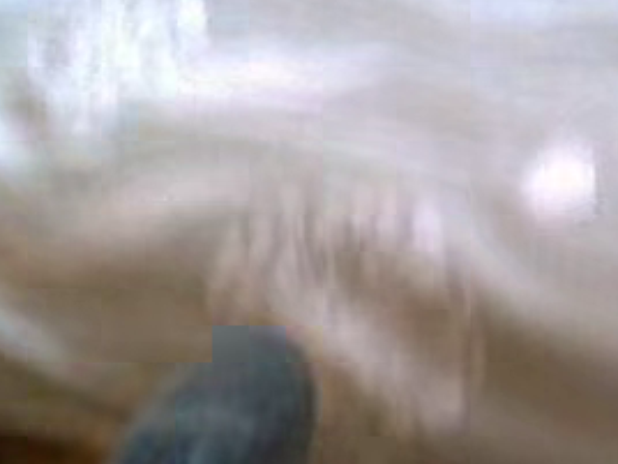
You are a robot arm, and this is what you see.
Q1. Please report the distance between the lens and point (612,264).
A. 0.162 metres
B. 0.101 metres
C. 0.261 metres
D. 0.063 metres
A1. C

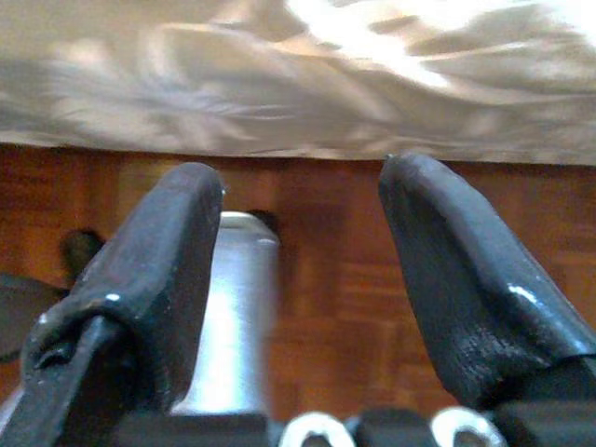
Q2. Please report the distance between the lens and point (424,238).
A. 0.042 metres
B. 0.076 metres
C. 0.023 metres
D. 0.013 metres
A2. B

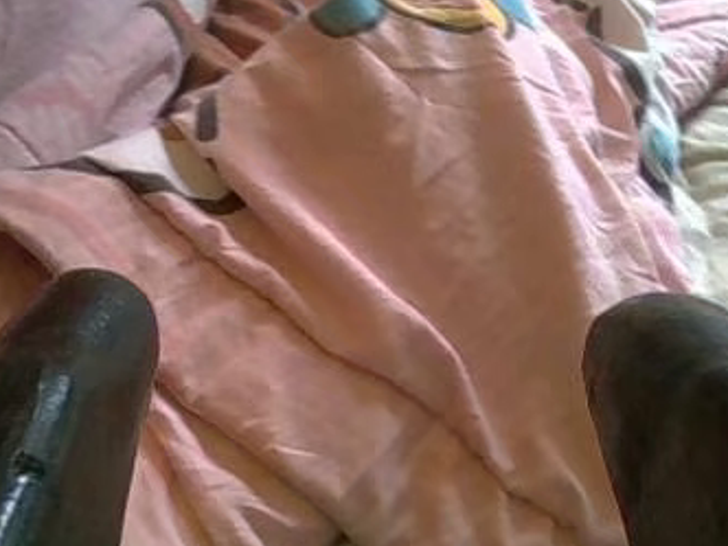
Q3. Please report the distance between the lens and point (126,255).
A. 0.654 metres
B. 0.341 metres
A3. B

